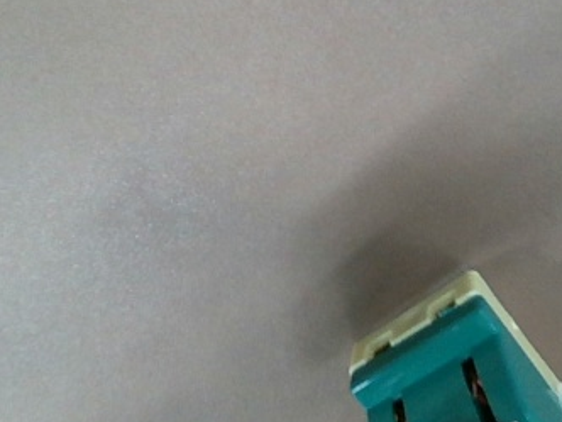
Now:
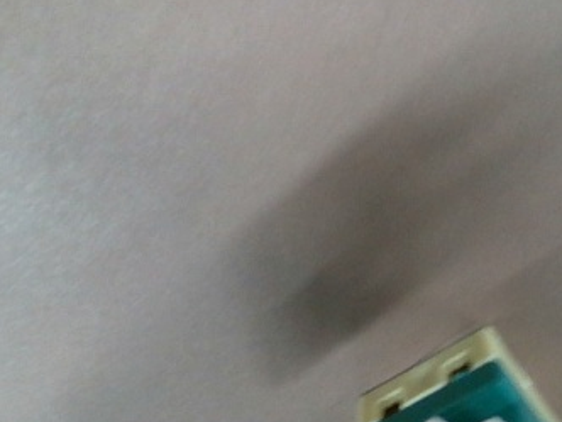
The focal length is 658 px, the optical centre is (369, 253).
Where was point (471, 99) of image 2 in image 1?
[444, 26]
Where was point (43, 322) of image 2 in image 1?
[55, 268]
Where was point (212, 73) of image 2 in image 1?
[205, 14]
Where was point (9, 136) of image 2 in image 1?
[24, 85]
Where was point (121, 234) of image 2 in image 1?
[125, 176]
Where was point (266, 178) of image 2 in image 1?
[258, 114]
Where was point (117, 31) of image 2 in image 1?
out of view
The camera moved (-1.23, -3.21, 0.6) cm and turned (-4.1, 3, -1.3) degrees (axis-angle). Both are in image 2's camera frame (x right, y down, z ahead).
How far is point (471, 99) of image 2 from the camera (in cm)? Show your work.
Match in image 1: (444, 26)
Lens distortion: small
With the camera's turn undone = (444, 26) rotated by (4.1, -3, 1.3) degrees = (417, -25)
Disparity in y = -25 − 99 = -124 px
Pixels from centre = -25 − 253 = -278 px
Depth = (focal length × move down − pixels from centre × move ahead) / disparity = (658 × (-3.21) − (-278) × 0.6) / (-124) = (-2112.18 − (-166.8)) / (-124) = -1945.38 / (-124) = 15.7 cm
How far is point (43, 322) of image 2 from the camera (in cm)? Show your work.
Match in image 1: (55, 268)
Lens distortion: small
With the camera's turn undone = (55, 268) rotated by (4.1, -3, 1.3) degrees = (11, 213)
Disparity in y = 213 − 322 = -109 px
Pixels from centre = 213 − 253 = -40 px
Depth = (focal length × move down − pixels from centre × move ahead) / disparity = (658 × (-3.21) − (-40) × 0.6) / (-109) = (-2112.18 − (-24)) / (-109) = -2088.18 / (-109) = 19.2 cm
